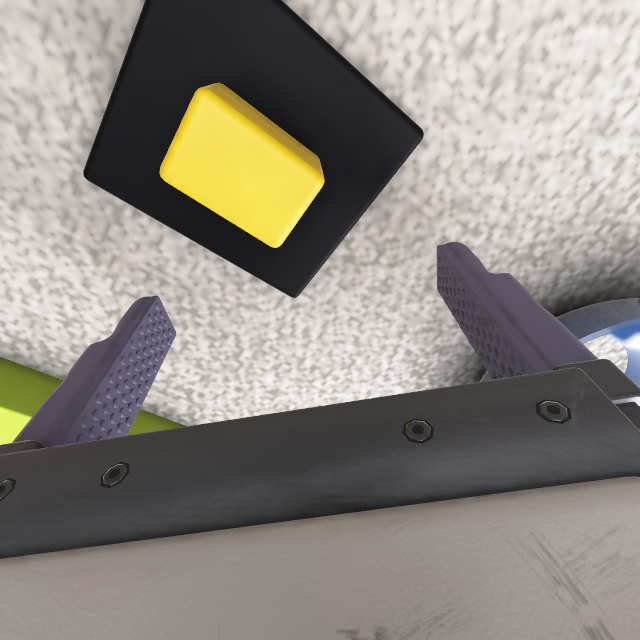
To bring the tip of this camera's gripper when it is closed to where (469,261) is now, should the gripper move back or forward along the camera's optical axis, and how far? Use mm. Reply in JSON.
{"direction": "back", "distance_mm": 26}

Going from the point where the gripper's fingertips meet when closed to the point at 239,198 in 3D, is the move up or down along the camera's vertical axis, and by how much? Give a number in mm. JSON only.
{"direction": "up", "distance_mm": 27}

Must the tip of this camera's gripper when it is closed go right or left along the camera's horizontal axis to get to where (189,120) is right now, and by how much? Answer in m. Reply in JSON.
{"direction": "left", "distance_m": 0.028}

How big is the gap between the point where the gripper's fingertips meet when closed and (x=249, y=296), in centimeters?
3.9

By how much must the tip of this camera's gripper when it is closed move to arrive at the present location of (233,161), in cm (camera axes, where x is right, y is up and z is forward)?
(-1.7, 3.6, -4.1)

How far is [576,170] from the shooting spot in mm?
155

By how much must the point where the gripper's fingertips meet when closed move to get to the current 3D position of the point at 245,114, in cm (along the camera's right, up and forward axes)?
(-1.3, 4.9, -4.3)

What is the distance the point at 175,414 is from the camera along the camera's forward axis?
0.739 feet

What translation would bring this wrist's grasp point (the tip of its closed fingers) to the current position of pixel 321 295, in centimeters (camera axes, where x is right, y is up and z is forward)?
(0.9, 0.1, 3.1)

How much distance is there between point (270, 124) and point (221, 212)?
3.4 centimetres

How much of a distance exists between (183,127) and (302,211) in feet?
0.14

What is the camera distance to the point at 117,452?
0.07m

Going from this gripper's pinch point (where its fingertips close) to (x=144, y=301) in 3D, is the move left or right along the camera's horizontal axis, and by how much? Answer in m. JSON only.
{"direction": "left", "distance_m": 0.060}

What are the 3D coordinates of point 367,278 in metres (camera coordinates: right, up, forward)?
(0.023, 0.020, 0.179)

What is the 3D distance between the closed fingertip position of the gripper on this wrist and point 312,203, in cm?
3.7

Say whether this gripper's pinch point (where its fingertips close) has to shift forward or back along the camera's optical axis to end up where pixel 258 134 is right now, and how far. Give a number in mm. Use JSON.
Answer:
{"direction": "back", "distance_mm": 44}

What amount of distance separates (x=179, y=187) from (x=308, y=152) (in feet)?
0.15

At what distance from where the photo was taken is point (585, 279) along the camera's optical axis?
0.19 m

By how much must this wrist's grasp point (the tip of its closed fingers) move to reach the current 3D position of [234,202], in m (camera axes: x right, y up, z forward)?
(-0.019, 0.026, -0.034)

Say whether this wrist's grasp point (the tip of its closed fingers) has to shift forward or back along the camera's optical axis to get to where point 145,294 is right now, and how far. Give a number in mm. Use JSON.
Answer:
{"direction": "forward", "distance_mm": 25}
